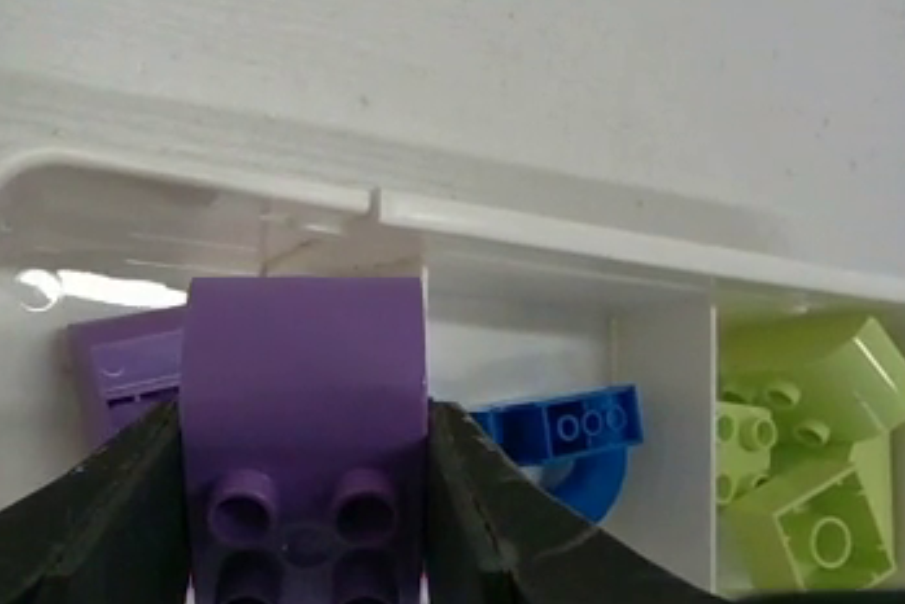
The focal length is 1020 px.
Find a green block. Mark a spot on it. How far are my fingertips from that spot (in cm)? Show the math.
Where the fingertips would meet: at (323, 423), depth ≈ 14.9 cm
Green block: at (810, 537), depth ≈ 26.2 cm
Ahead = object depth - fingertip depth = 26.2 - 14.9 = 11.3 cm
Right of the fingertips ≈ 12.2 cm
Down from the fingertips ≈ 4.2 cm
Distance = √(ahead² + right² + down²) = √(11.3² + 12.2² + 4.2²) = 17.2 cm
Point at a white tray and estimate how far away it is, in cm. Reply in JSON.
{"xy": [545, 304], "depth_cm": 27.2}
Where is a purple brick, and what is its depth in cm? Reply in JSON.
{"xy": [302, 390], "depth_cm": 13.1}
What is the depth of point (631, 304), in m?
0.270
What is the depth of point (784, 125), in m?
0.342
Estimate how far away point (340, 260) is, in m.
0.226
